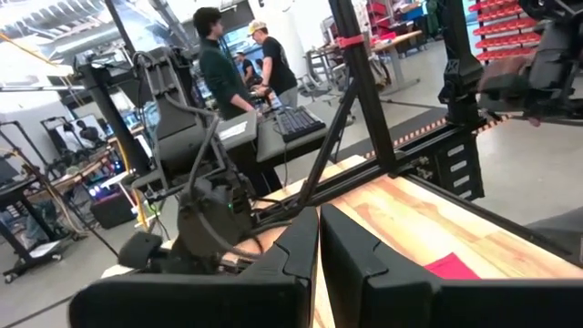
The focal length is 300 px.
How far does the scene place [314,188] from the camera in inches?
26.68

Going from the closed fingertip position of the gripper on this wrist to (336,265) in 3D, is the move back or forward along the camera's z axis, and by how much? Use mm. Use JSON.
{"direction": "back", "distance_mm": 25}

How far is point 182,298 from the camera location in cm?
3.4

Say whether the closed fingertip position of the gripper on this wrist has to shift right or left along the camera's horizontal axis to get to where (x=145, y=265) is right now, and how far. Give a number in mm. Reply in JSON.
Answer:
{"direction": "left", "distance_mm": 199}

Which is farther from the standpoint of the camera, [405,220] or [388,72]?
[388,72]

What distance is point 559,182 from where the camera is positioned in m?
1.746

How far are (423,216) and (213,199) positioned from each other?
37.7 cm

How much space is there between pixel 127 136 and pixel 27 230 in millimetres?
3977

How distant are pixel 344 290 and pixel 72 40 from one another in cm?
552.4

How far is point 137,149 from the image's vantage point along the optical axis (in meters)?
1.044

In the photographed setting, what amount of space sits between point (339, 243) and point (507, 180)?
2323mm

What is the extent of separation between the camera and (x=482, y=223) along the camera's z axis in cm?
45.0

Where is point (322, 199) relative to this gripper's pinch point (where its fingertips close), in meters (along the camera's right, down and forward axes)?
(0.054, 0.057, 0.573)

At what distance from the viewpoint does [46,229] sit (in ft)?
12.384

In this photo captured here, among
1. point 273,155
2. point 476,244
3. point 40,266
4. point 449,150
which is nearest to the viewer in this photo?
point 476,244

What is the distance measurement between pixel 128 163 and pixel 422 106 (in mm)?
3569

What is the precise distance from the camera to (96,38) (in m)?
4.270

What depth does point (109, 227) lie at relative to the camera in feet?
12.237

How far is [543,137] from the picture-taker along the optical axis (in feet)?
7.395

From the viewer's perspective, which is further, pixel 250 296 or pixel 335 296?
pixel 335 296

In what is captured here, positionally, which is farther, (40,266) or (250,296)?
(40,266)

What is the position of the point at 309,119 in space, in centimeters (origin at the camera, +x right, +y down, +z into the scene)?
(5.8, -17.8, 111.5)

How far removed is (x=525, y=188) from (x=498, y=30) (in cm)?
284.0

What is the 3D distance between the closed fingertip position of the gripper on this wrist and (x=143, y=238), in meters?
0.373

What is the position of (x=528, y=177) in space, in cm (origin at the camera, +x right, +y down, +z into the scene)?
(152.2, 6.6, 189.4)

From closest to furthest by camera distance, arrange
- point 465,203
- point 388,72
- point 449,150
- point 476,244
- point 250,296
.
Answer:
point 250,296 < point 476,244 < point 465,203 < point 449,150 < point 388,72

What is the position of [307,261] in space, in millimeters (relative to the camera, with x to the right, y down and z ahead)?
(3, 20, 64)
